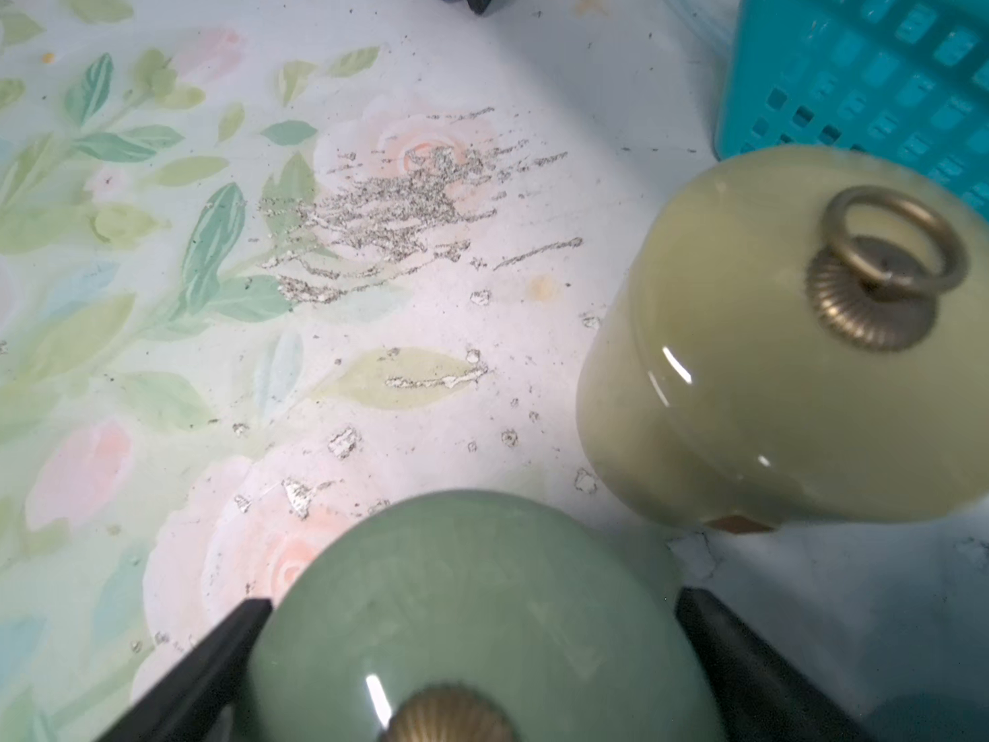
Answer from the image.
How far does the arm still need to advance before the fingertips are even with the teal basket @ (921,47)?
The teal basket is 9 centimetres ahead.
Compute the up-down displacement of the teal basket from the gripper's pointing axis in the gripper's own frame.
A correction of 10 centimetres up.
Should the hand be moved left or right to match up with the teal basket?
Right, no doubt.
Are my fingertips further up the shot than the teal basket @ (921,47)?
No.
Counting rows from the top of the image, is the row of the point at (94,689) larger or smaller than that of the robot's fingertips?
The row number is larger for the point at (94,689).
